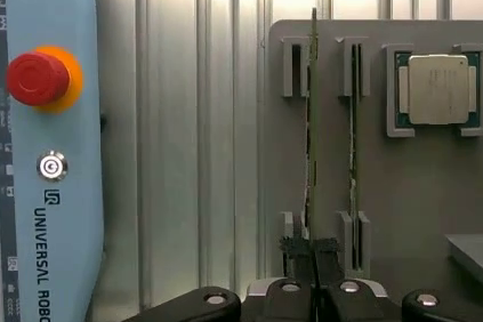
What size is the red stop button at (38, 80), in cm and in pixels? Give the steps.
Actual size ≈ 2.8 cm
Endpoints: (38, 53), (38, 105)
Size in the image = 105 - 53 = 52 px
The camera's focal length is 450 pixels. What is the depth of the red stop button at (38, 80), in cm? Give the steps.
Depth = focal length · actual size / size in the image = 450 · 2.8 / 52 = 24.2 cm
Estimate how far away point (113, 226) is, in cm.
29.4
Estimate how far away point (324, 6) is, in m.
0.299
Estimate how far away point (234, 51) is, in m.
0.297
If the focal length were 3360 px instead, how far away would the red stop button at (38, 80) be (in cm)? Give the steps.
Depth = focal length · actual size / size in the image = 3360 · 2.8 / 52 = 180.9 cm
